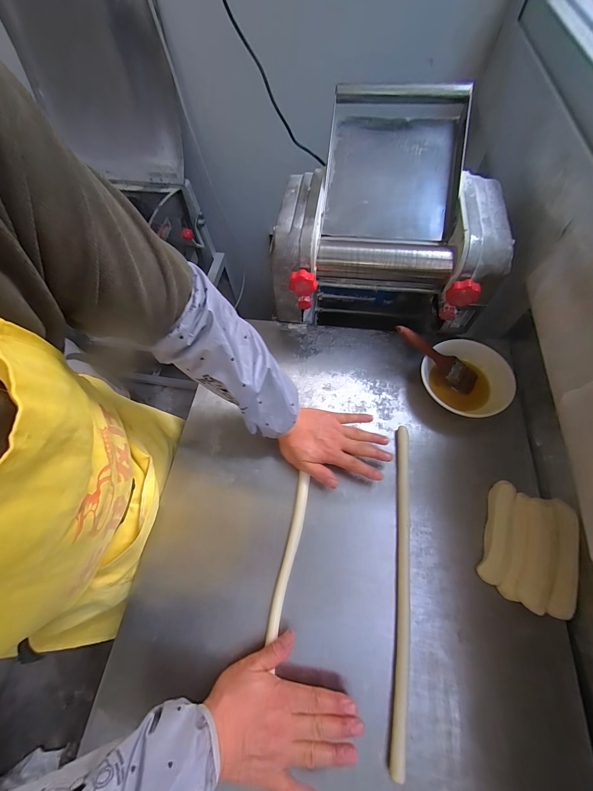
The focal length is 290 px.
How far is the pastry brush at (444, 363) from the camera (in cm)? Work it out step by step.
Edges: (396, 328), (476, 383)
Physical size parallel to the image plane ≈ 17.2 cm
Size in pixels = √((476 - 396)² + (383 - 328)²) = 97 px
Depth = focal length · physical size / size in pixels = 290 · 17.2 / 97 = 51.4 cm
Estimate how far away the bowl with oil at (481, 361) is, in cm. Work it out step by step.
Edges: (421, 378), (515, 378)
Physical size parallel to the image plane ≈ 17.0 cm
Size in pixels = 515 - 421 = 94 px
Depth = focal length · physical size / size in pixels = 290 · 17.0 / 94 = 52.4 cm
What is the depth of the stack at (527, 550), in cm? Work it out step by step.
Edges: (496, 483), (569, 620)
Physical size parallel to the image plane ≈ 21.6 cm
Size in pixels = √((569 - 496)² + (620 - 483)²) = 155 px
Depth = focal length · physical size / size in pixels = 290 · 21.6 / 155 = 40.4 cm
